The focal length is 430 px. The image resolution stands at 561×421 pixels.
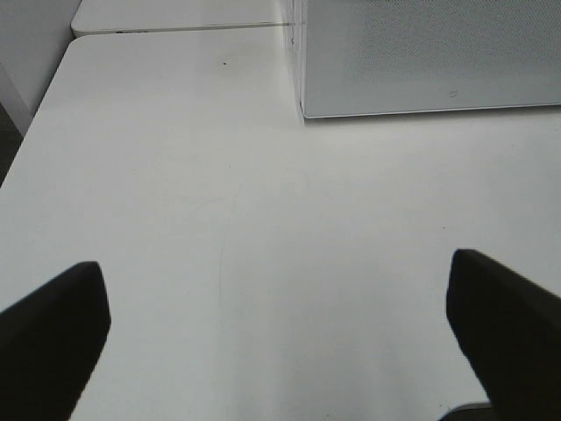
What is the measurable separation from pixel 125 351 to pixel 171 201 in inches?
6.34

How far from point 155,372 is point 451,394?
230mm

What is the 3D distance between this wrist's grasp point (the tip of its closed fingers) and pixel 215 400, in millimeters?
251

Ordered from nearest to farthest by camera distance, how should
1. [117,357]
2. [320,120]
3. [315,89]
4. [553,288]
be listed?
[117,357] → [553,288] → [315,89] → [320,120]

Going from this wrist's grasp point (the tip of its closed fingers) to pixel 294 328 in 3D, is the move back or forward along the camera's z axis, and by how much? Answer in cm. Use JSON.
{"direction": "forward", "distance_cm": 24.7}

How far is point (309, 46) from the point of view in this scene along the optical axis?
45.0cm

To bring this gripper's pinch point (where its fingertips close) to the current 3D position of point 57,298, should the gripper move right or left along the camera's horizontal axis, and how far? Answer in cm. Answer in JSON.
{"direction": "left", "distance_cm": 4.9}

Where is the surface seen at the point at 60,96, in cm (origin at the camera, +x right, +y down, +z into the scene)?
(-29.5, -12.8, 59.1)

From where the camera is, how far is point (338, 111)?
0.524 meters

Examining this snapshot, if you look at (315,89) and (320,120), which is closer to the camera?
(315,89)

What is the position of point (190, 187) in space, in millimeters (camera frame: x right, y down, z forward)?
(-97, -5, 477)

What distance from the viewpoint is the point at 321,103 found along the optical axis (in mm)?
511

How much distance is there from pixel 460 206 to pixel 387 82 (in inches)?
6.29

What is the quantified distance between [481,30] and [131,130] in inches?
16.27

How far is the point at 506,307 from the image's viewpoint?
0.095 m

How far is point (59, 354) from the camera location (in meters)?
0.097

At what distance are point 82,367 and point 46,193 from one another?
0.423 meters

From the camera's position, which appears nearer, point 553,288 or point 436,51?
point 553,288

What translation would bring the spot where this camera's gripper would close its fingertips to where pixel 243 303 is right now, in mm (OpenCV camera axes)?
(-32, 67, 264)

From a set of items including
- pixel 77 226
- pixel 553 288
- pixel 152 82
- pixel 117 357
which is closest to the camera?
pixel 117 357

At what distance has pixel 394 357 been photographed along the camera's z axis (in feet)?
1.150

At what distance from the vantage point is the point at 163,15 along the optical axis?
0.733m

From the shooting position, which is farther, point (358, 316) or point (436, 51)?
point (436, 51)

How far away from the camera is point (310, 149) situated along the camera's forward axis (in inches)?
20.15

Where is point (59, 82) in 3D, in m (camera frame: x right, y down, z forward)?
(-0.308, -0.152, 0.613)

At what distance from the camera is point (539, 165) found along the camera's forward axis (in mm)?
484

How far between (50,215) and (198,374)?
9.42 inches
